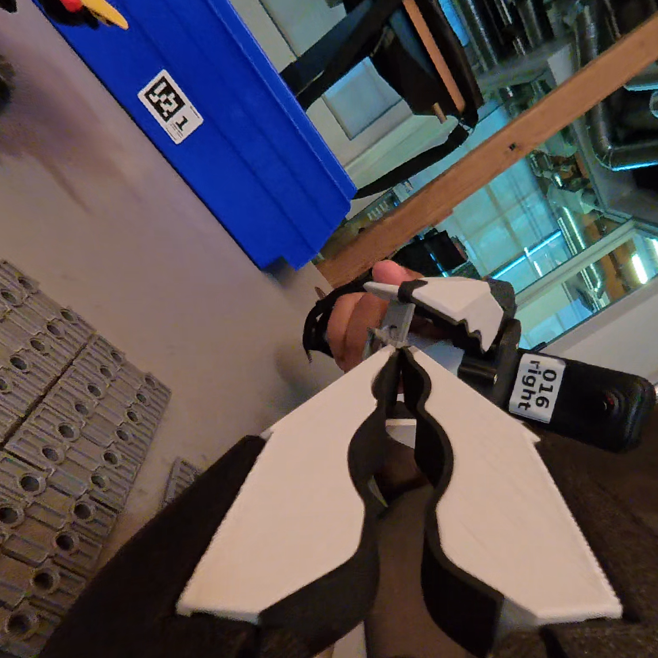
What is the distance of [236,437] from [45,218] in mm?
132

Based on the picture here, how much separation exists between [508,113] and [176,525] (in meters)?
5.80

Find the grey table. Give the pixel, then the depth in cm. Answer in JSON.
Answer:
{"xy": [66, 214], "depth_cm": 26.6}

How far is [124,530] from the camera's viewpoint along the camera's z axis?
6.48 inches

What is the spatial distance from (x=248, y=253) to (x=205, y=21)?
0.16 meters

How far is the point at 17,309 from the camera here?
18.7cm

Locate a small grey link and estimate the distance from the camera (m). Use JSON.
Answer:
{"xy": [391, 328], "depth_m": 0.171}

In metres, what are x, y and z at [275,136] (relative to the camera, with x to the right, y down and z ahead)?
(-0.035, -0.145, 0.406)

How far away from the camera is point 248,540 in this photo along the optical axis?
7.3 centimetres

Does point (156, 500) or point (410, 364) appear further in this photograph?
point (156, 500)

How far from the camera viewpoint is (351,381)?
0.11 metres

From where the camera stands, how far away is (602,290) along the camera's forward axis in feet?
12.48

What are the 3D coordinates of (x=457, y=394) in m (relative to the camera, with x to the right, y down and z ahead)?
(0.031, 0.016, 0.104)

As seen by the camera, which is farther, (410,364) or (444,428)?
(410,364)

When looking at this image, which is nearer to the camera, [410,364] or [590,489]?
[590,489]

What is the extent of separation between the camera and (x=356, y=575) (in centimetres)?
6.5

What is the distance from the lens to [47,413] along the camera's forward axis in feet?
0.55

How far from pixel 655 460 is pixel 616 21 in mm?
4235

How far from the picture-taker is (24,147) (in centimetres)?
27.6

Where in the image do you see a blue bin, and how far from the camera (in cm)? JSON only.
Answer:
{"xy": [215, 83], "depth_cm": 40.1}
